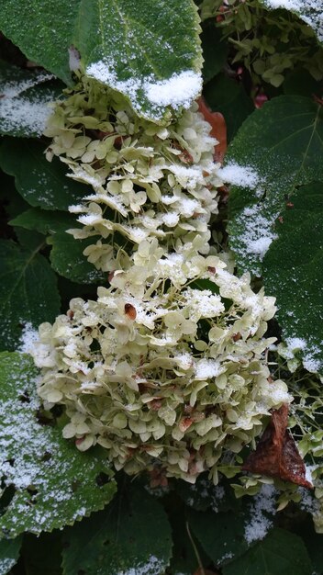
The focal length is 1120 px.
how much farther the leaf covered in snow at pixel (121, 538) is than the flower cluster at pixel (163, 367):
12.6 cm
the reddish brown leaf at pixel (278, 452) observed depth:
76.8 cm
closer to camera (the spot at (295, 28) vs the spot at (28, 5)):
the spot at (28, 5)
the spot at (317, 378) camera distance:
81.2 cm
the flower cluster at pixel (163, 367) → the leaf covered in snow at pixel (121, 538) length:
18.8 cm
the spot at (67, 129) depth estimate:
78.8 cm
